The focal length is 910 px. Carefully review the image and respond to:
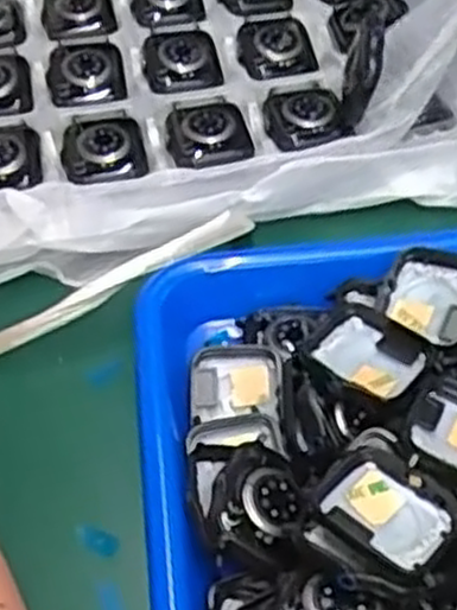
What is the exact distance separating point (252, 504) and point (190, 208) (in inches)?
6.10

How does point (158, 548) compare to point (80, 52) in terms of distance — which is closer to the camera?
point (158, 548)

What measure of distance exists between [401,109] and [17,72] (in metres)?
0.19

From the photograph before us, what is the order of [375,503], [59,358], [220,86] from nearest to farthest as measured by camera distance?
[375,503] → [59,358] → [220,86]

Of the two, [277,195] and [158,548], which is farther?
[277,195]

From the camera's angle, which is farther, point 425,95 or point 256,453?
point 425,95

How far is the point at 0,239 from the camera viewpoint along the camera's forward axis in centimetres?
39.8

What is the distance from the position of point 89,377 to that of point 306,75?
0.609 ft

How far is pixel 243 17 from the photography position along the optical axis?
0.48m

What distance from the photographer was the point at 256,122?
0.43 metres

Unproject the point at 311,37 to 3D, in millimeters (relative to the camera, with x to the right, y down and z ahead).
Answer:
(43, -138, 475)

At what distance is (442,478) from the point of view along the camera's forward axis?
0.30 meters

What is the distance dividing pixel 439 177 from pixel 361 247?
7.0 cm

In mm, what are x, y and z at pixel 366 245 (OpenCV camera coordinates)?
(59, -25, 390)

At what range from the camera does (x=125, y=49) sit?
0.47 meters

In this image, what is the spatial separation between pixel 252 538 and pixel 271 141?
19.8cm

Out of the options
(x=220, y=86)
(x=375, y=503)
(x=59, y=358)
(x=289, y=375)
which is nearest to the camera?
(x=375, y=503)

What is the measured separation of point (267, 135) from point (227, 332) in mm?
103

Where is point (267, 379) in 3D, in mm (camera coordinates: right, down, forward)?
(16, 30, 367)

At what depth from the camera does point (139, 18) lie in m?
0.48

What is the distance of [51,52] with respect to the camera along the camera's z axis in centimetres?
46.8

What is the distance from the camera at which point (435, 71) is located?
0.41 meters

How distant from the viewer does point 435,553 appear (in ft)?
0.95
